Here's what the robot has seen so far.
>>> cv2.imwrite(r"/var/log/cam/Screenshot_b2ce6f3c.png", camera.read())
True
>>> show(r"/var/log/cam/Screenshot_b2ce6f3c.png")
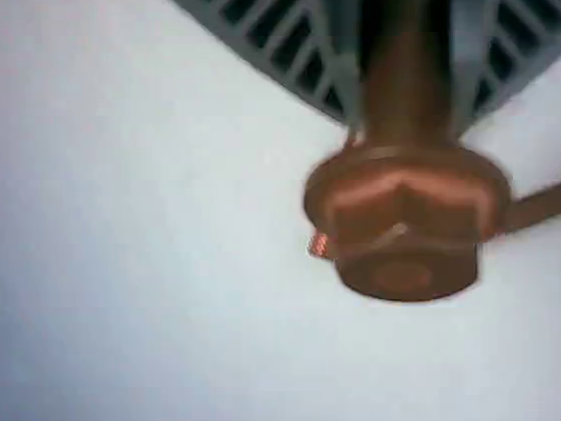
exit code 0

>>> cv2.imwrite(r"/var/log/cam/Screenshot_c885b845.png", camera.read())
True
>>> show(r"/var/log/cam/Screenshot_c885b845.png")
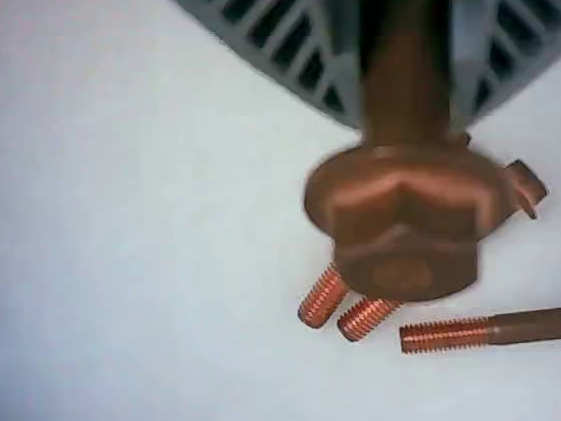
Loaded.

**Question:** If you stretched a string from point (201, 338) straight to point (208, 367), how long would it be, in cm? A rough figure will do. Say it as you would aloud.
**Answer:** two centimetres

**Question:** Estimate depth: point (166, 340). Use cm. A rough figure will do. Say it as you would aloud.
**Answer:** twenty-nine centimetres

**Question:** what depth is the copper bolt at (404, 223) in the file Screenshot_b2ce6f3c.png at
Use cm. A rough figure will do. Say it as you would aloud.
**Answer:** seven centimetres

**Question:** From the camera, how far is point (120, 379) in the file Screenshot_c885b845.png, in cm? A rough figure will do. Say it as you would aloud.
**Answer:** twenty-nine centimetres

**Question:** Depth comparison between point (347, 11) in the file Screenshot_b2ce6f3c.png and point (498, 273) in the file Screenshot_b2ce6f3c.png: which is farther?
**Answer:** point (498, 273) in the file Screenshot_b2ce6f3c.png

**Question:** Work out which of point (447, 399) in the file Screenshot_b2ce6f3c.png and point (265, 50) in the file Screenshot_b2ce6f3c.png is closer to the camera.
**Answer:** point (265, 50) in the file Screenshot_b2ce6f3c.png

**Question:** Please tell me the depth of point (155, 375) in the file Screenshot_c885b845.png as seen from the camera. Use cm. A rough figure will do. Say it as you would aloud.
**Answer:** twenty-nine centimetres

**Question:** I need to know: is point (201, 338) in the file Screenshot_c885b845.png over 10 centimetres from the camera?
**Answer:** yes

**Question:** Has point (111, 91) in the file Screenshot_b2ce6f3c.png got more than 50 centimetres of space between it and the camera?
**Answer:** no

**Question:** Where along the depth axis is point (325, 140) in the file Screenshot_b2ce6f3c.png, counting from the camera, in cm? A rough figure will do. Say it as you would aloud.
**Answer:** thirty centimetres

